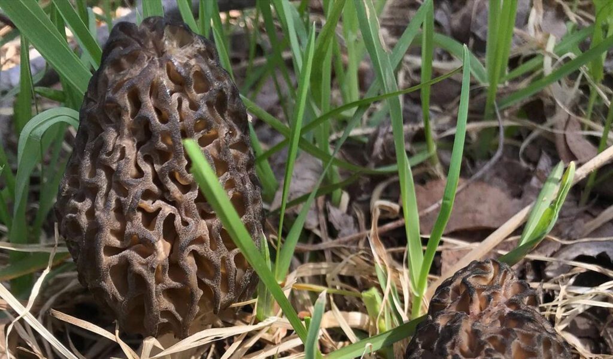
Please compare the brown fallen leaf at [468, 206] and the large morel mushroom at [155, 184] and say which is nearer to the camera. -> the large morel mushroom
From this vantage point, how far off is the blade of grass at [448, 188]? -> 21.9cm
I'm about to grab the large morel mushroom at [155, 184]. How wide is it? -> 4.8cm
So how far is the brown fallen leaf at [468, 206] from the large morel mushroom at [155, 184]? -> 10.7cm
